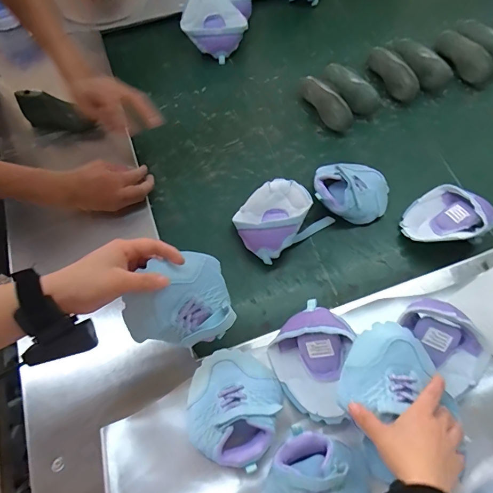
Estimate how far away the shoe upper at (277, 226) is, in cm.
63.5
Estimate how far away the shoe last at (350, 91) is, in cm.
76.6
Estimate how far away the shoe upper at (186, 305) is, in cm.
44.7
